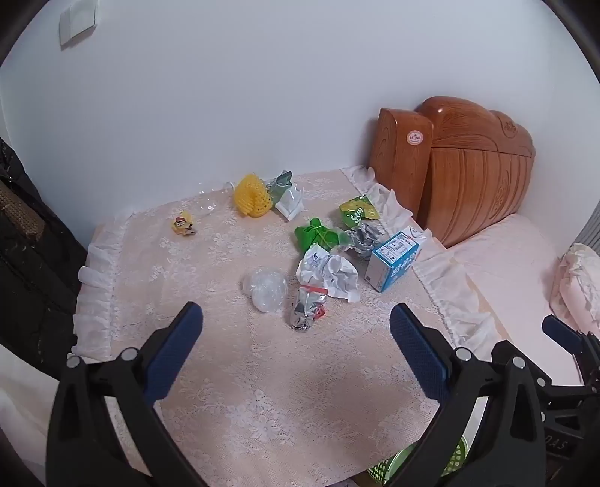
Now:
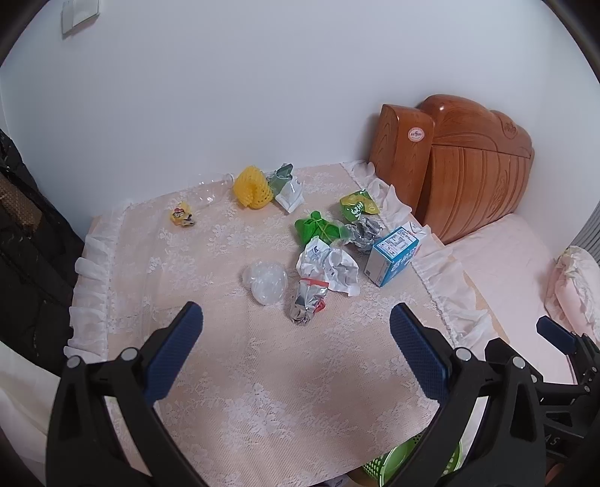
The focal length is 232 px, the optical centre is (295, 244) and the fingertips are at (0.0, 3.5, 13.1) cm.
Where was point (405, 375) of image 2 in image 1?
[407, 380]
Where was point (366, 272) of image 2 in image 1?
[367, 278]
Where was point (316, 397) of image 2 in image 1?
[317, 403]
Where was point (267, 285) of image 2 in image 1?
[267, 293]
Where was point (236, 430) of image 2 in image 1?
[238, 436]
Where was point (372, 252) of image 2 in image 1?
[372, 258]
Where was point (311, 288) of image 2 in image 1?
[310, 295]
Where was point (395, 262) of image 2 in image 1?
[395, 267]
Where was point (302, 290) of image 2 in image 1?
[301, 298]
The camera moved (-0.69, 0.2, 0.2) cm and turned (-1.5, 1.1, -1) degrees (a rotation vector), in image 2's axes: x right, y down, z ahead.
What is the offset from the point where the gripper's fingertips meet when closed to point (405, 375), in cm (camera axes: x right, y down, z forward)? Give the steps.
In image 1: (407, 380)
Lens distortion: too large to triangulate
Depth ≈ 24.8 cm
Right of the camera ≈ 14.8 cm
Down from the camera ≈ 17.7 cm
From the fingertips = (right, down, depth) − fingertips = (14.8, 17.7, 24.8) − (0.0, 3.5, 13.1) = (14.8, 14.2, 11.7) cm
Between the fingers? no
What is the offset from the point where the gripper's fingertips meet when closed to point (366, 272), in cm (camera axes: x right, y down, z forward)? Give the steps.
In image 1: (367, 278)
Lens distortion: small
Corrected for the turn = (367, 278) rotated by (1.5, -1.1, 1) degrees = (361, 273)
Shift in x = 361 − 366 = -5 px, too small to triangulate
Depth ≈ 35.5 cm
Right of the camera ≈ 11.4 cm
Down from the camera ≈ 4.5 cm
From the fingertips = (right, down, depth) − fingertips = (11.4, 4.5, 35.5) − (0.0, 3.5, 13.1) = (11.4, 1.0, 22.4) cm
Between the fingers? no
